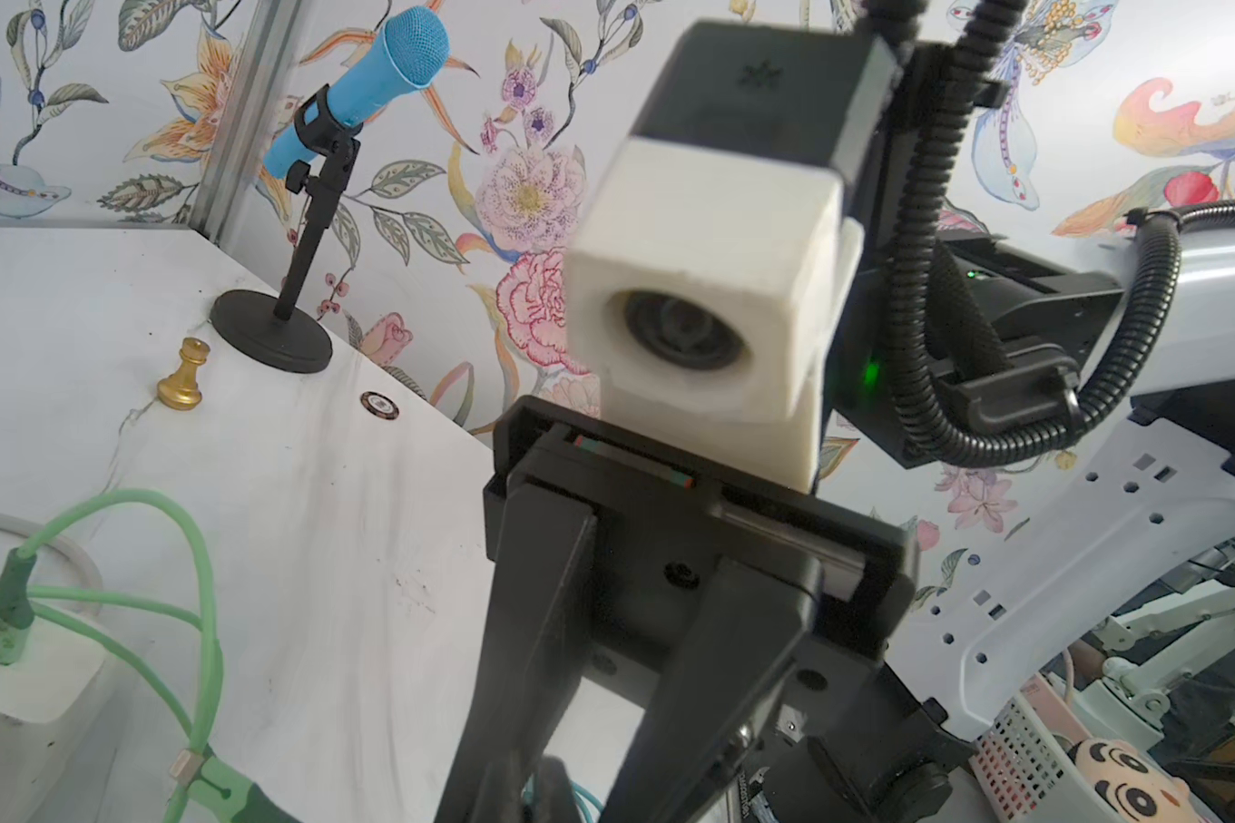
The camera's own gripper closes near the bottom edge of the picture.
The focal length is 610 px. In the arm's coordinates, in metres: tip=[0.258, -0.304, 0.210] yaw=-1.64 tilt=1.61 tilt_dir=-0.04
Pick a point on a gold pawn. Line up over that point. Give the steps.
Gold pawn: pixel (179, 390)
Going straight down, the gripper lands: below the image
Error right in the image ~ -0.188 m
Error up in the image ~ 0.348 m
Image right, in the arm's axes = (cos(yaw), sin(yaw)) = (cos(-1.64), sin(-1.64)) = (-0.069, -0.998)
Image up, in the arm's axes = (-sin(yaw), cos(yaw)) = (0.998, -0.069)
Move = error right * image right + error up * image up = -0.188 * (-0.069, -0.998) + 0.348 * (0.998, -0.069) = (0.360, 0.164) m
Target = tip + move = (0.258, -0.304) + (0.360, 0.164) = (0.618, -0.140) m
Distance to move = sqrt(0.360**2 + 0.164**2) = 0.396 m
Lined up before moving (within 0.02 m)? 0.396 >= 0.02, so no
